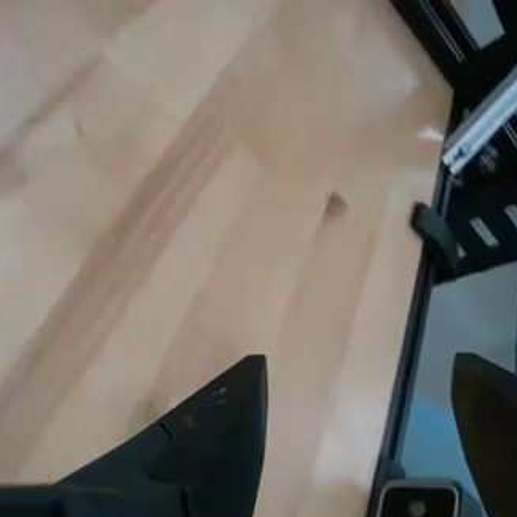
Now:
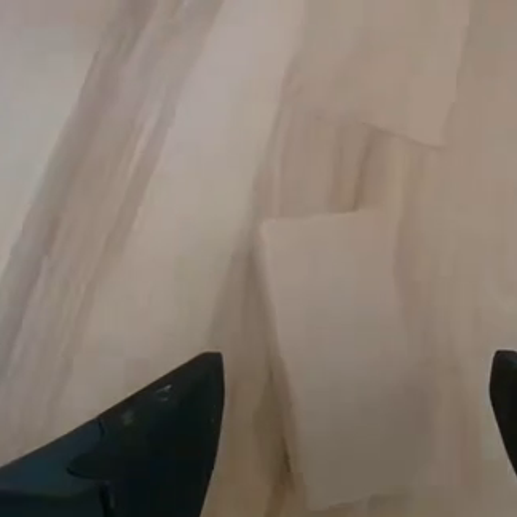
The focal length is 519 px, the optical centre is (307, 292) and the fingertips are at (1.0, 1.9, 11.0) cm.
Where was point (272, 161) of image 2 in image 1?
[174, 352]
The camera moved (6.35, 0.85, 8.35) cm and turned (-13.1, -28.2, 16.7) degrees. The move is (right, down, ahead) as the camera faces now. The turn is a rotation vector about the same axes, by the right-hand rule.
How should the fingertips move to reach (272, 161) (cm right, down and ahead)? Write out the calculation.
Same point in image 1: (174, 352)
Lens distortion: small
Corrected for the turn = (174, 352) rotated by (13.1, 28.2, -16.7) degrees = (438, 230)
Parallax in x = 438 - 272 = 166 px
Pixels from centre = 438 - 307 = 131 px
Depth = (focal length × move right - pixels from centre × move ahead) / parallax = (519 × 6.35 - 131 × 8.35) / 166 = (3295.65 - 1093.85) / 166 = 2201.8 / 166 = 13.3 cm
Right of the camera = (x - centre x) × depth / focal length = (272 - 307) × 13.3 / 519 = -0.9 cm
Down from the camera = (y - centre y) × depth / focal length = (161 - 292) × 13.3 / 519 = -3.4 cm
Offset = (right, down, depth) - fingertips = (-0.9, -3.4, 13.3) - (1.0, 1.9, 11.0) = (-1.9, -5.3, 2.3) cm
Between the fingers? no
